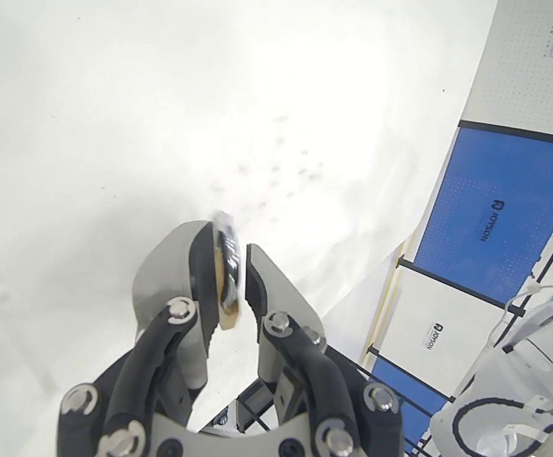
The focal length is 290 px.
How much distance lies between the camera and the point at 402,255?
3.536 m

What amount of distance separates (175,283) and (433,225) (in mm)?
3469

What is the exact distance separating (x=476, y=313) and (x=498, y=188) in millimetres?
1346

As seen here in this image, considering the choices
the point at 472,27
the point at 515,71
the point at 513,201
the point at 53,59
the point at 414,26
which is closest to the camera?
the point at 53,59

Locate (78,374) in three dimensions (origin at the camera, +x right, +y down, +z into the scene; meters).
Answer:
(-0.108, 0.080, 0.139)

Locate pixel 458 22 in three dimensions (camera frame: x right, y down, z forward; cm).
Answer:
(20.4, -23.2, 35.0)

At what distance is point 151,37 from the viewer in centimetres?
11.0

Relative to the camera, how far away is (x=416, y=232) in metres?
3.315

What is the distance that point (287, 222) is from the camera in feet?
0.771

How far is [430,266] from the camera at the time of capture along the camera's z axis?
3.299 m

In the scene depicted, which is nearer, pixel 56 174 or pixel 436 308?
pixel 56 174

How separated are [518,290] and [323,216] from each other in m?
3.367

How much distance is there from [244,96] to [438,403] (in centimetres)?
496.8

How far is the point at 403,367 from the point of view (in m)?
4.157

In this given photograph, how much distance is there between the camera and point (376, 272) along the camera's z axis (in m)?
3.109

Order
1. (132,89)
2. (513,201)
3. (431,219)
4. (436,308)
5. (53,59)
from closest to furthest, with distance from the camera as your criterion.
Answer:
(53,59)
(132,89)
(513,201)
(431,219)
(436,308)

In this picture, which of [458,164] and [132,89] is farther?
[458,164]

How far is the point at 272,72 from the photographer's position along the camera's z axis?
16.5cm

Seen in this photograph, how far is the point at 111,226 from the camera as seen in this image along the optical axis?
0.124m

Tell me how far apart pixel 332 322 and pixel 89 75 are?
2820 mm

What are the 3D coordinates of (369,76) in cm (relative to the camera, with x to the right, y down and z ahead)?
(7.2, -11.8, 24.3)

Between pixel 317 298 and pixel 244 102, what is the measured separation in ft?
0.898

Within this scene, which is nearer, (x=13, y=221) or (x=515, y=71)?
(x=13, y=221)
